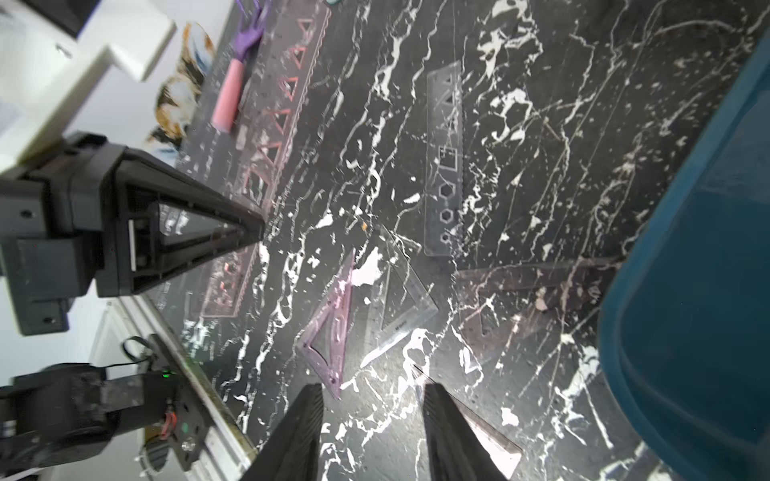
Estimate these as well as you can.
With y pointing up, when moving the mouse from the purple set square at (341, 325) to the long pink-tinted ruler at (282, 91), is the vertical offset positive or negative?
positive
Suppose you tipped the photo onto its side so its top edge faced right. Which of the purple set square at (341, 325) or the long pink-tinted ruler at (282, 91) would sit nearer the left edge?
the purple set square
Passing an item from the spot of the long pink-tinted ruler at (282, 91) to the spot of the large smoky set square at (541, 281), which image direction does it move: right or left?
right
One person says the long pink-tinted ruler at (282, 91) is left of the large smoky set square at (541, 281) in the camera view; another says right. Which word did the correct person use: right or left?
left
